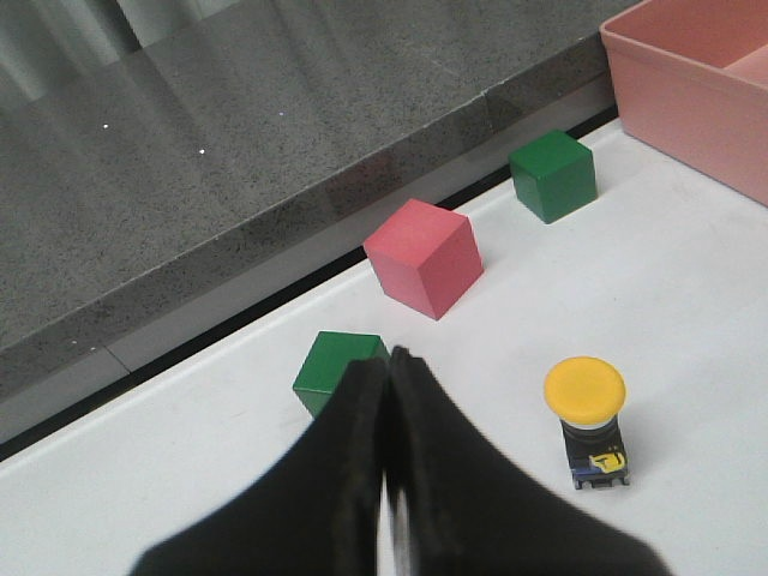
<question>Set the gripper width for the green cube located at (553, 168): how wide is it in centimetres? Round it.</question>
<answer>7</answer>
